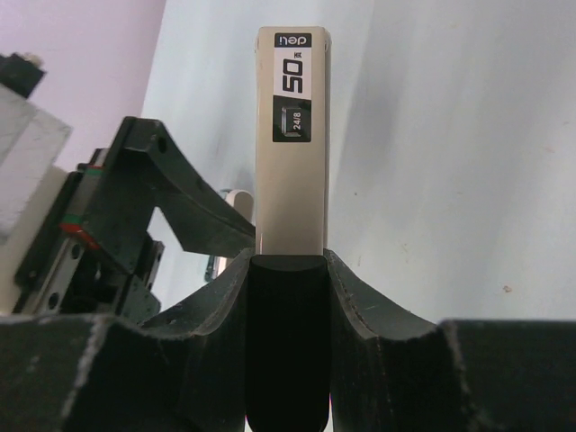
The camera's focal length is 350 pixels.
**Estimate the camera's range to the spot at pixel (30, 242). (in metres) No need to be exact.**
0.13m

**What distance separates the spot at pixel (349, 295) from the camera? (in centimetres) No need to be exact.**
9cm

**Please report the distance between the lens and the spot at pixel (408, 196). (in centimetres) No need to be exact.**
26cm

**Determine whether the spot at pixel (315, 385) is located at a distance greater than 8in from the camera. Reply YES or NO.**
NO

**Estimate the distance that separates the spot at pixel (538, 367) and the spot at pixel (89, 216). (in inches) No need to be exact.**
6in

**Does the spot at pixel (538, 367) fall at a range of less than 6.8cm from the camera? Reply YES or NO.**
YES

